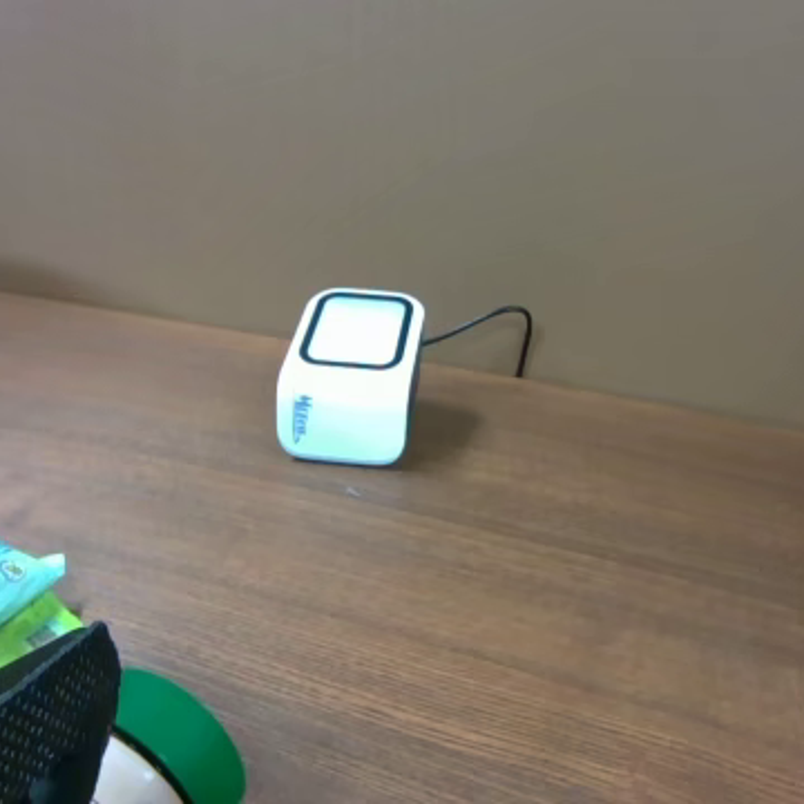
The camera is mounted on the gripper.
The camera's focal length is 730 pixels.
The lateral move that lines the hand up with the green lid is four inches to the left.
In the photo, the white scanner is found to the left of the gripper.
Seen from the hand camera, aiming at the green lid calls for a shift down.
